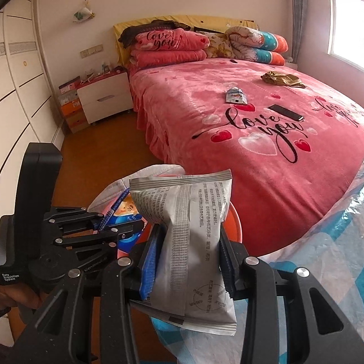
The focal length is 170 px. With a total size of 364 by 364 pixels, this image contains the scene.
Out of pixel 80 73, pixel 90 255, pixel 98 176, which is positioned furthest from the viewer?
pixel 80 73

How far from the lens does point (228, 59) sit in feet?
4.386

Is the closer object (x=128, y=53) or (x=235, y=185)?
(x=235, y=185)

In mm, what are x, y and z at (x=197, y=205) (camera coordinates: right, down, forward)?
(10, 16, 118)

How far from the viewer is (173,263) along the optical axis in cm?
9.7

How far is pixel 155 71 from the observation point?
1.105 meters

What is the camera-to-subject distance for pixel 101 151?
1254mm

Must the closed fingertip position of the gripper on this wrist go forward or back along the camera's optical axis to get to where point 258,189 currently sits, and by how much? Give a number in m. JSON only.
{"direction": "forward", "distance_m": 0.171}

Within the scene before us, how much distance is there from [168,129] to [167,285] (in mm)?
568

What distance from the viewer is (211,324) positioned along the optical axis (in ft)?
0.271

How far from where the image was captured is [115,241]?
156 millimetres

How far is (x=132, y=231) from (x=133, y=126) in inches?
55.96

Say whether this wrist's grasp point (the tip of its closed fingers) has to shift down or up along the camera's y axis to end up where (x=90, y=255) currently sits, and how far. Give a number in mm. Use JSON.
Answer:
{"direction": "down", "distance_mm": 23}

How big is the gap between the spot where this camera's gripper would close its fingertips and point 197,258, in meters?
0.033

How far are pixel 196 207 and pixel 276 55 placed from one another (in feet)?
7.237

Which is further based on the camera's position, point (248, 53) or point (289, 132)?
point (248, 53)

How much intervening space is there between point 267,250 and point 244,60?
176.6 centimetres

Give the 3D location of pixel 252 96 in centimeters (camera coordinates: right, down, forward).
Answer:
(30.1, -37.2, 64.0)

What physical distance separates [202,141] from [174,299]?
398 millimetres

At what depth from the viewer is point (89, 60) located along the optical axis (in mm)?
1326

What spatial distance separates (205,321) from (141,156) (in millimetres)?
1150

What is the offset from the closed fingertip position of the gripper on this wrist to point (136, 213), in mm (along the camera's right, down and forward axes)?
(-62, -2, 72)

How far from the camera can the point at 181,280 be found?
0.305 ft

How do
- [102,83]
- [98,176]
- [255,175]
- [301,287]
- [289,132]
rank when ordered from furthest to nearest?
[102,83], [98,176], [289,132], [255,175], [301,287]

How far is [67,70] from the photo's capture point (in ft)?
4.151

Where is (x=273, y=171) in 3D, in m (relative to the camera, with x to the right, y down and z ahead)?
(0.185, -0.022, 0.315)

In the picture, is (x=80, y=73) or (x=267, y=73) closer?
(x=267, y=73)
